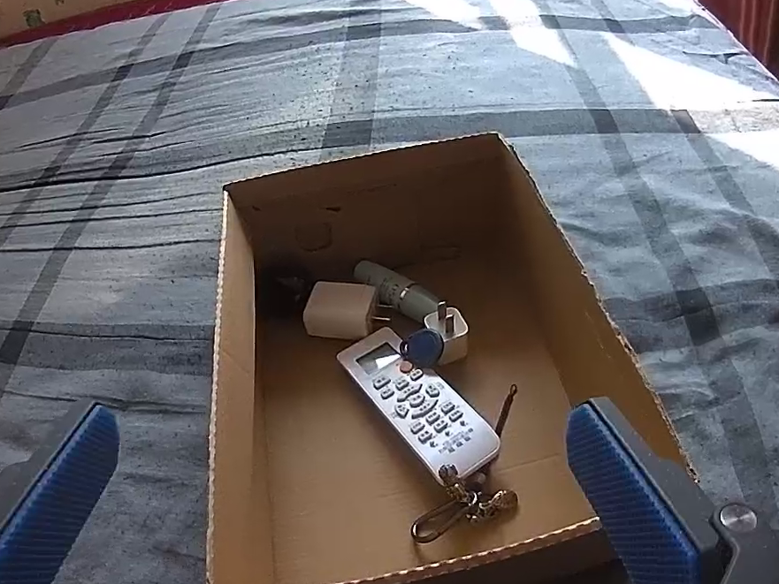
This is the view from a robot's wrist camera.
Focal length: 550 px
1. Suppose a robot drags the open brown cardboard box at (234, 415) a little to the left. Relative to the image, is that away from the centre or toward the centre?
A) away from the centre B) toward the centre
A) away from the centre
2. The open brown cardboard box at (234, 415) would linger in the frame longest under a pan in which direction, right or left?
A) right B) left
B) left
3. If the photo were a map with north at the top, would the white charger cube at (335, 310) be south of the white remote control?
A) yes B) no
B) no
